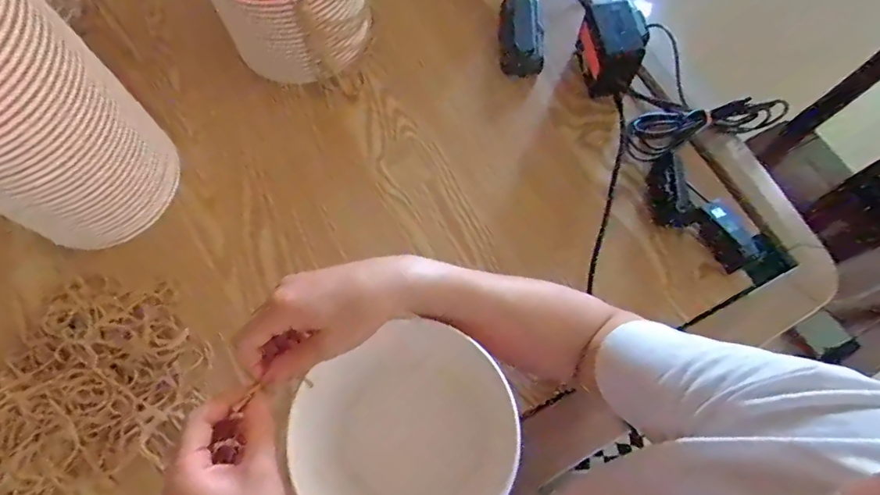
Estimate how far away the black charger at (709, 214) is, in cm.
54.7
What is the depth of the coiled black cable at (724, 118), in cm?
59.2
